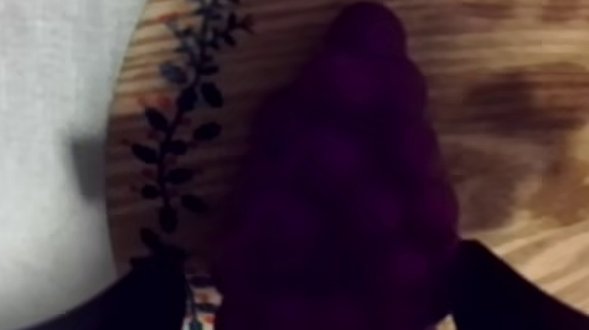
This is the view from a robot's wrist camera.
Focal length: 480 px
The round wooden board near (578, 55) vs the surface at (468, 222), which is nearer the lens? Reply in plain English. Answer: Closer: the round wooden board near (578, 55)
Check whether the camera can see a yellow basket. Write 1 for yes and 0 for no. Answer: 0
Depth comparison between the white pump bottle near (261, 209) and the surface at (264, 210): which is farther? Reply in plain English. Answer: I'd need a view that shows the white pump bottle, and this one doesn't.
